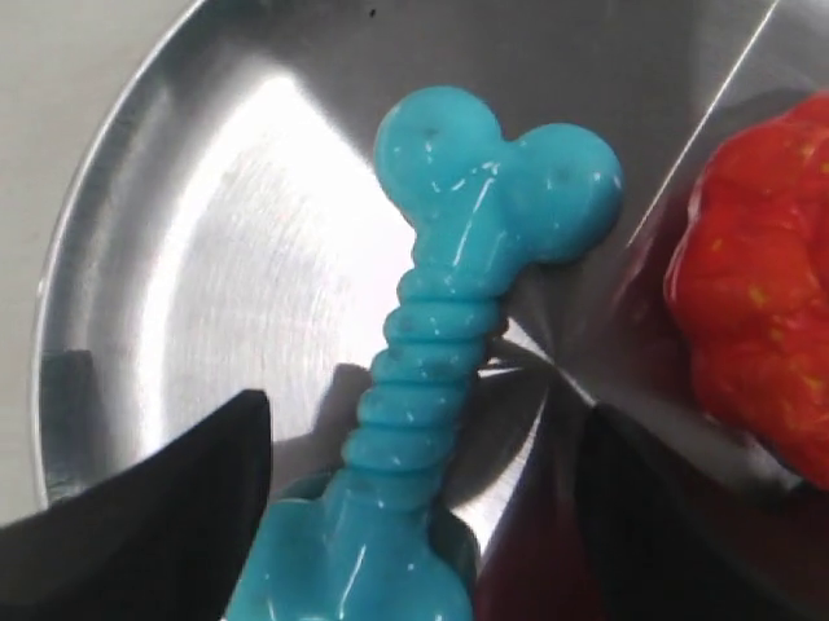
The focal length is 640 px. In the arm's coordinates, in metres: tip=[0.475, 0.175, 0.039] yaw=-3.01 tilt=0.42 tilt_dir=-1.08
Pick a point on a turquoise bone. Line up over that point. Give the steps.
Turquoise bone: pixel (447, 325)
Spot straight below the gripper: (432, 441)
Error right in the image ≈ 0.002 m
Error up in the image ≈ 0.025 m
Image right, in the arm's axes = (cos(yaw), sin(yaw)) = (cos(-3.01), sin(-3.01)) = (-0.991, -0.131)
Image up, in the arm's axes = (-sin(yaw), cos(yaw)) = (0.131, -0.991)
Move = error right * image right + error up * image up = 0.002 * (-0.991, -0.131) + 0.025 * (0.131, -0.991) = (0.001, -0.025) m
Goal = tip + move = (0.475, 0.175) + (0.001, -0.025) = (0.476, 0.150) m
Distance to move = sqrt(0.001^2 + (-0.025)^2) = 0.025 m
Lined up to begin with (within 0.02 m)? 0.025 >= 0.02, so no
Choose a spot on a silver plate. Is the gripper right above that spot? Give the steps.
Silver plate: pixel (222, 247)
Spot straight below the gripper: (432, 441)
Error right in the image ≈ -0.060 m
Error up in the image ≈ 0.043 m
Image right, in the arm's axes = (cos(yaw), sin(yaw)) = (cos(-3.01), sin(-3.01)) = (-0.991, -0.131)
Image up, in the arm's axes = (-sin(yaw), cos(yaw)) = (0.131, -0.991)
Move = error right * image right + error up * image up = -0.060 * (-0.991, -0.131) + 0.043 * (0.131, -0.991) = (0.065, -0.035) m
Goal = tip + move = (0.475, 0.175) + (0.065, -0.035) = (0.540, 0.140) m
Distance to move = sqrt(0.065^2 + (-0.035)^2) = 0.074 m
Lined up (within 0.02 m)? 0.074 >= 0.02, so no
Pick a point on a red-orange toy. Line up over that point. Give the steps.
Red-orange toy: pixel (758, 298)
Spot straight below the gripper: (432, 441)
Error right in the image ≈ 0.062 m
Error up in the image ≈ 0.032 m
Image right, in the arm's axes = (cos(yaw), sin(yaw)) = (cos(-3.01), sin(-3.01)) = (-0.991, -0.131)
Image up, in the arm's axes = (-sin(yaw), cos(yaw)) = (0.131, -0.991)
Move = error right * image right + error up * image up = 0.062 * (-0.991, -0.131) + 0.032 * (0.131, -0.991) = (-0.057, -0.040) m
Goal = tip + move = (0.475, 0.175) + (-0.057, -0.040) = (0.418, 0.135) m
Distance to move = sqrt((-0.057)^2 + (-0.040)^2) = 0.070 m
Lined up to begin with (within 0.02 m)? 0.070 >= 0.02, so no
